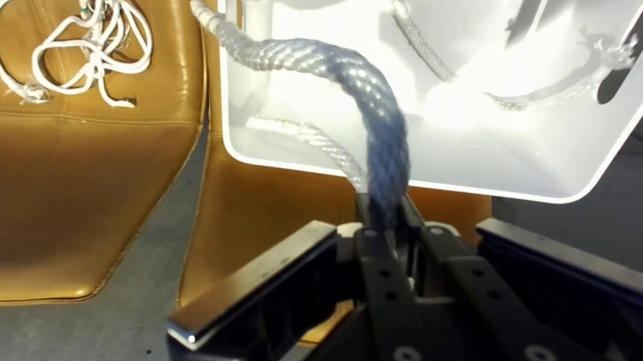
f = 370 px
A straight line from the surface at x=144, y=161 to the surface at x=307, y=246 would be 42.4 centimetres long.
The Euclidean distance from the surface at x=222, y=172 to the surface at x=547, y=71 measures 42.5 centimetres.
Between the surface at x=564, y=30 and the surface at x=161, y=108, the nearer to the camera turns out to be the surface at x=564, y=30.
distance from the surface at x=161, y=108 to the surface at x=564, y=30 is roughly 51.2 centimetres
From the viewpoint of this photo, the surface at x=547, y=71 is 44.4 centimetres away.
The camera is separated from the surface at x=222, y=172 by 49.4 centimetres.
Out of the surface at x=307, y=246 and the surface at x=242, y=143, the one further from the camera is the surface at x=242, y=143.
